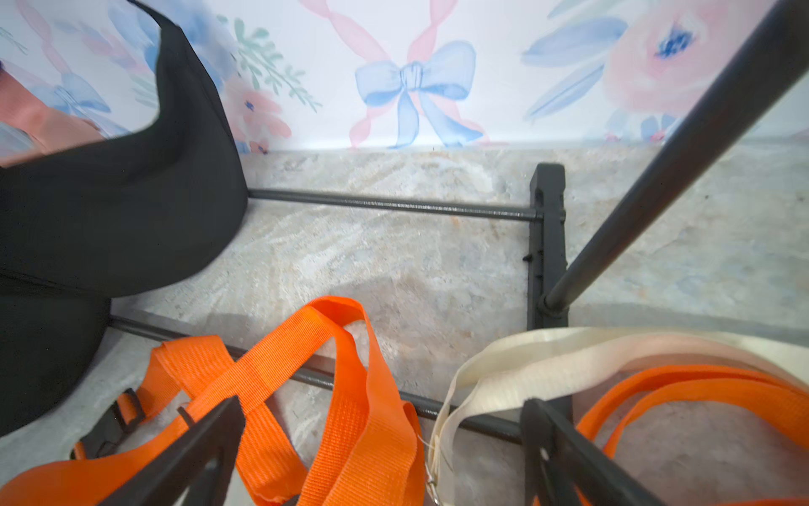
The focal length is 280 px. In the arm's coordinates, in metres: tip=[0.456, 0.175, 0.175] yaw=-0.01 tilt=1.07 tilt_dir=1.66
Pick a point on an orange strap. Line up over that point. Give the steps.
Orange strap: at (697, 378)
Going straight down, the gripper lands at: (424, 442)
Offset right in the picture ≈ 0.196 m
Offset up in the picture ≈ 0.034 m
Picture right, in the arm's axes = (cos(yaw), sin(yaw)) = (cos(-0.01), sin(-0.01)) = (1.000, -0.010)
Picture up, in the arm's axes = (-sin(yaw), cos(yaw)) = (0.010, 1.000)
Move = offset right · picture right + offset up · picture up = 0.196 · (1.000, -0.010) + 0.034 · (0.010, 1.000) = (0.196, 0.032) m
Goal = tip + move = (0.456, 0.175) + (0.196, 0.032) = (0.652, 0.207) m
Length of the move = √(0.196² + 0.032²) = 0.199 m
Lined up to begin with (within 0.02 m)? 0.199 ≥ 0.02, so no
